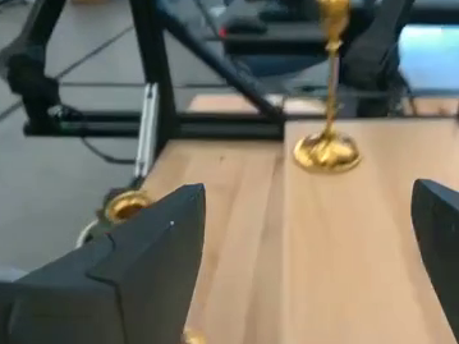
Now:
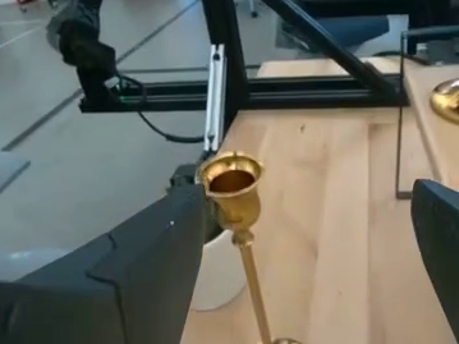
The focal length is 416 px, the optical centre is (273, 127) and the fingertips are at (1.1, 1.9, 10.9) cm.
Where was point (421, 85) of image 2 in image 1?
[293, 136]
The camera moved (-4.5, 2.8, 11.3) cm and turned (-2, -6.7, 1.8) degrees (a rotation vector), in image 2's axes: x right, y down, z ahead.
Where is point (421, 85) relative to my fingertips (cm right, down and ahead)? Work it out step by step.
In image 1: (293, 136)
Lens distortion: small
With the camera's turn undone = (293, 136) rotated by (2, 6.7, -1.8) degrees = (342, 120)
Shift in x = 342 − 421 = -79 px
Pixels from centre = 342 − 273 = 69 px
Depth = (focal length × move right − pixels from centre × move ahead) ÷ shift = (416 × (-4.5) − 69 × 11.3) ÷ (-79) = (-1872 − 779.7) ÷ (-79) = -2651.7 ÷ (-79) = 33.6 cm
Right of the camera = (x − centre x) × depth ÷ focal length = (421 − 273) × 33.6 ÷ 416 = 12.0 cm
Down from the camera = (y − centre y) × depth ÷ focal length = (85 − 127) × 33.6 ÷ 416 = -3.4 cm
From the fingertips = (right, down, depth) − fingertips = (12.0, -3.4, 33.6) − (1.1, 1.9, 10.9) = (10.9, -5.3, 22.7) cm
Is that point where the fingertips would close? no
